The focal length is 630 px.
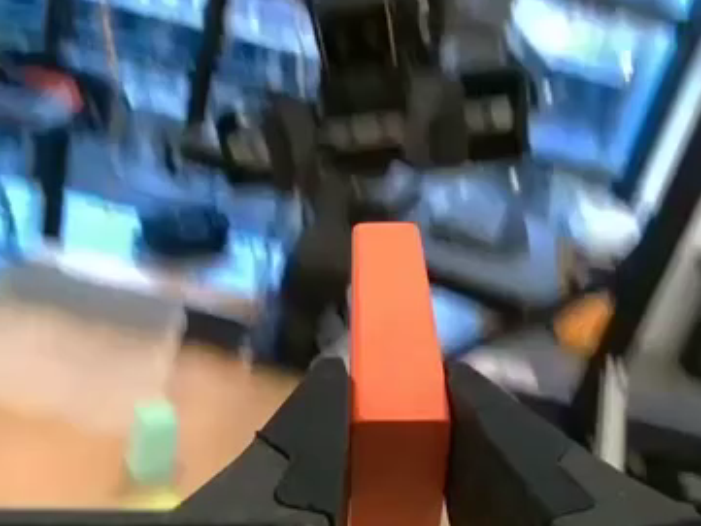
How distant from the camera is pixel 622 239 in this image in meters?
3.136

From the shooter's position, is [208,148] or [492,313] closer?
[492,313]

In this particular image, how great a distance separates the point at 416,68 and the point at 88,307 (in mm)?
500

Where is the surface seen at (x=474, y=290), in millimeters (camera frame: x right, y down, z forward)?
(208, 47, 1062)

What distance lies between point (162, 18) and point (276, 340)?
117.38 inches

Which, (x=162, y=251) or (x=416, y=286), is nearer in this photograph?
(x=416, y=286)

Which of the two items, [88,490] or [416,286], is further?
[88,490]

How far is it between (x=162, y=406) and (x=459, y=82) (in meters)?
0.357

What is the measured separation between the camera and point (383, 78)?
39.5 cm

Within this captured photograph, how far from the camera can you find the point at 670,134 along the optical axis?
330.7cm

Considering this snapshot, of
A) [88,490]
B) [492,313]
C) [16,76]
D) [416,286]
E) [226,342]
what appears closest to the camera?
[416,286]

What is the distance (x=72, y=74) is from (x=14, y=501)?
6.957ft

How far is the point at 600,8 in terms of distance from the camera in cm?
328.2

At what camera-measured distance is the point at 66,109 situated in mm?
2037

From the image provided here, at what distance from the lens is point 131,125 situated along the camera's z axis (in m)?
3.291

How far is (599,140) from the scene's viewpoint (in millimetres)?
3489

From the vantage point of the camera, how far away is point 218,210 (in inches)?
124.12

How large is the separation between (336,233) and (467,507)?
64.0 centimetres

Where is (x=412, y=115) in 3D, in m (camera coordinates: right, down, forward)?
(0.037, -0.089, 0.382)

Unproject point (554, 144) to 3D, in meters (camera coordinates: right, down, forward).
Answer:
(1.126, -0.654, 3.506)

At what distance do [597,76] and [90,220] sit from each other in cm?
273.3

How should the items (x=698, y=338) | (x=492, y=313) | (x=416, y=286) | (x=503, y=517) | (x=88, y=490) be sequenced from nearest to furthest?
(x=503, y=517) → (x=416, y=286) → (x=88, y=490) → (x=492, y=313) → (x=698, y=338)

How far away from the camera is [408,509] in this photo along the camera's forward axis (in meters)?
0.092
